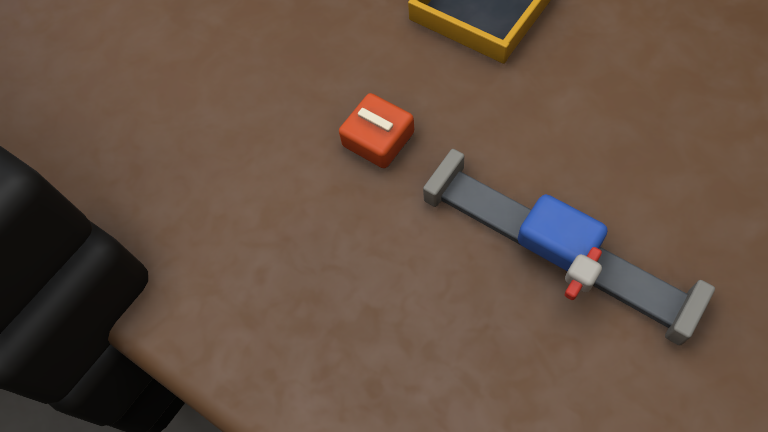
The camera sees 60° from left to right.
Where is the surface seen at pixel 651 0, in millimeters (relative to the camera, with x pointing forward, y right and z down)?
(775, 311, -251)

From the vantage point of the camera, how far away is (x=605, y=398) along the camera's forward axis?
0.585 meters

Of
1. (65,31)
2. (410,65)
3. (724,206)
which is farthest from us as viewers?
(65,31)

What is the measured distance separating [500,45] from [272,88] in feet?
0.855

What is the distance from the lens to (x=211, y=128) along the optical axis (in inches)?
29.33

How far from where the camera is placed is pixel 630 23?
0.763 metres

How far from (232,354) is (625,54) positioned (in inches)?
20.87

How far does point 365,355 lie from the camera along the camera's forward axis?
0.618 m

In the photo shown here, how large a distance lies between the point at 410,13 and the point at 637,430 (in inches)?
19.88

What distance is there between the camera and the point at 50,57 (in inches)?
31.90

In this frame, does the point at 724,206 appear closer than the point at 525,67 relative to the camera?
Yes

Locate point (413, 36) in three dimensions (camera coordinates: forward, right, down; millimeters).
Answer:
(780, 35, -210)

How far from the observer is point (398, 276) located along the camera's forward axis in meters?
0.650

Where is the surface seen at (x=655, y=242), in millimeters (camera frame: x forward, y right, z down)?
(645, 263, 26)

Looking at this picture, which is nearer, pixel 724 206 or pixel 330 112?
pixel 724 206

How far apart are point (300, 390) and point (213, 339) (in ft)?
0.328

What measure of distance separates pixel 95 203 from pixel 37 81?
19.8 cm

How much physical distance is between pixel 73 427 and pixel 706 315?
51.06 inches

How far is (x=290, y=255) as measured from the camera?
2.195 ft

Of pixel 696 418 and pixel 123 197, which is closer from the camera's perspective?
pixel 696 418

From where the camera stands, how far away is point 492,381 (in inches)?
23.58

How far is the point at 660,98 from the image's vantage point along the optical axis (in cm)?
71.6

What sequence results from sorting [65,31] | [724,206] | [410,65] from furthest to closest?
[65,31]
[410,65]
[724,206]
